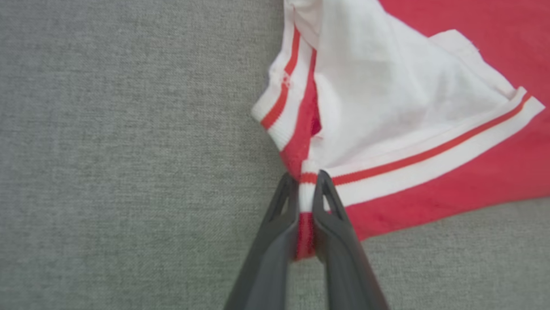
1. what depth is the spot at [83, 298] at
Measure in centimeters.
10.8 centimeters
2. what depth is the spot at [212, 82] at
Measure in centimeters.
13.4 centimeters
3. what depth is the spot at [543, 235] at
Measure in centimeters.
13.1 centimeters
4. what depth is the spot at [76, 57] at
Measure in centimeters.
13.1 centimeters
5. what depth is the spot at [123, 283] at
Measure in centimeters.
11.0 centimeters
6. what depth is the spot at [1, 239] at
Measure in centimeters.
10.9 centimeters
